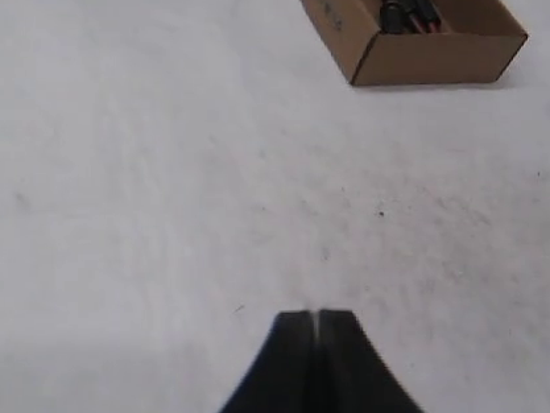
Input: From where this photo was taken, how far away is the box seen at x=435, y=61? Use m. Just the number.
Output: 0.478
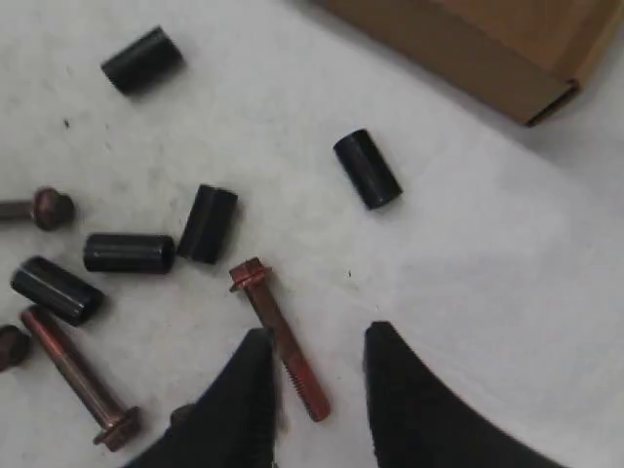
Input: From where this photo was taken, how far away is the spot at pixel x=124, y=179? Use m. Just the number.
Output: 0.216
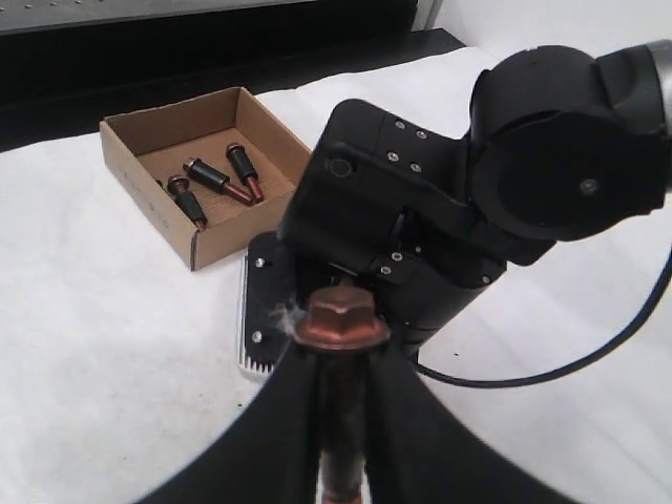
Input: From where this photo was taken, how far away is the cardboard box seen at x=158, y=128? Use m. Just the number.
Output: 0.509
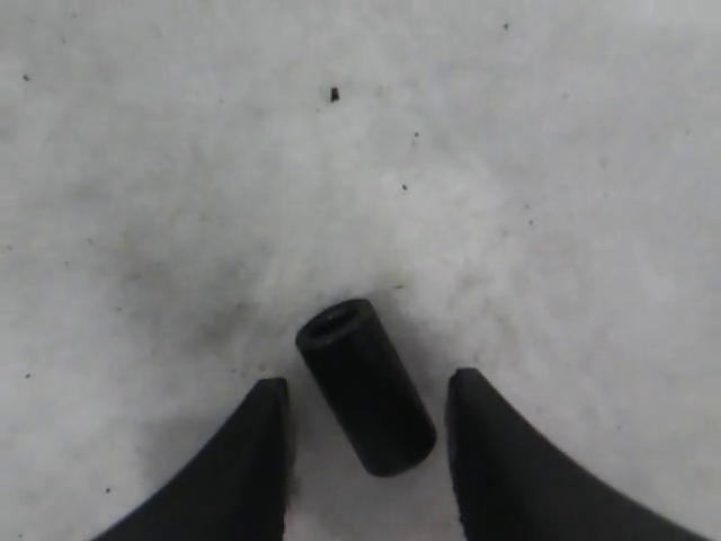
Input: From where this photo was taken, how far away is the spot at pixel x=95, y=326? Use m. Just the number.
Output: 0.121
